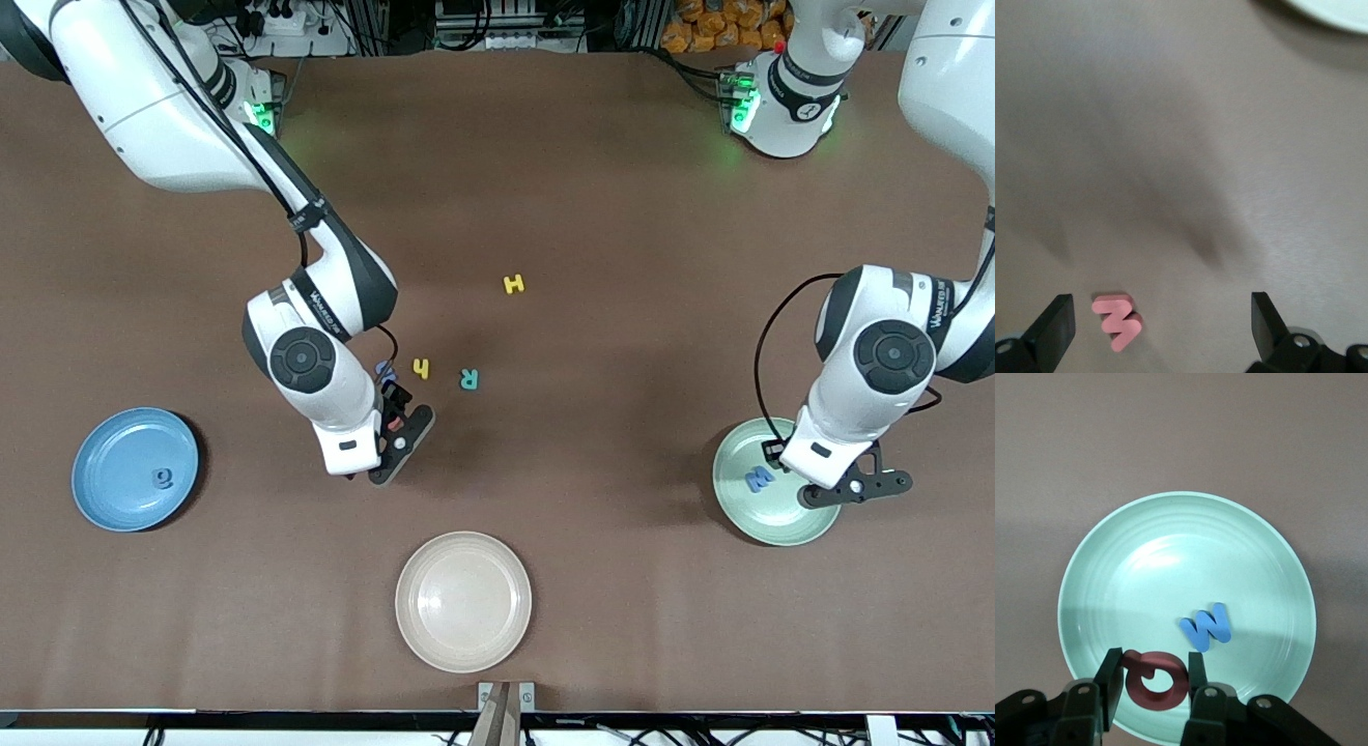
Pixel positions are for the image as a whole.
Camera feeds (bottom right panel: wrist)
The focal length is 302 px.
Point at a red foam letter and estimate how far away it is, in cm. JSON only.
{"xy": [1161, 661], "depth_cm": 15.5}
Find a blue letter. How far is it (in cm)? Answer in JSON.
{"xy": [1206, 625], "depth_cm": 24.5}
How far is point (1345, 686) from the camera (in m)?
0.24
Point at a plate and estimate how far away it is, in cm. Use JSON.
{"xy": [1156, 568], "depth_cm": 25.4}
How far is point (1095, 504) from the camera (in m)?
0.27
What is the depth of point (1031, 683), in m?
0.28
